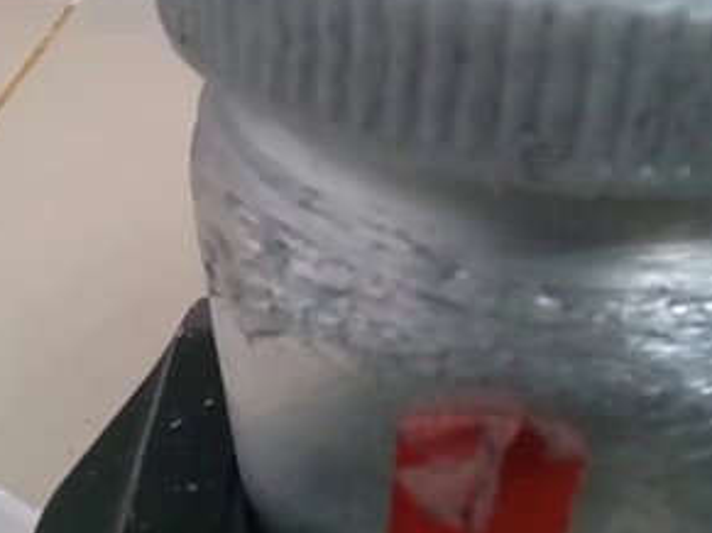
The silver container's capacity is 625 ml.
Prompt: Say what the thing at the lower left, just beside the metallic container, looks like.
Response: It is a dark, angular piece with small pale specks, possibly part of the gripper.

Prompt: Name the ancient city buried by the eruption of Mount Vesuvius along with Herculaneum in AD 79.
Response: Pompeii

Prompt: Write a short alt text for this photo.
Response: Close-up of a scuffed silver container with a ridged top

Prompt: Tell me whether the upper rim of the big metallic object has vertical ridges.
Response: Yes, its upper rim is covered in vertical ridges.

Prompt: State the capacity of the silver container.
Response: 625 ml

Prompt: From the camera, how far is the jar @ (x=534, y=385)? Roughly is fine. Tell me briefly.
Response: The estimated depth of the jar @ (x=534, y=385) from the camera is 52 mm.

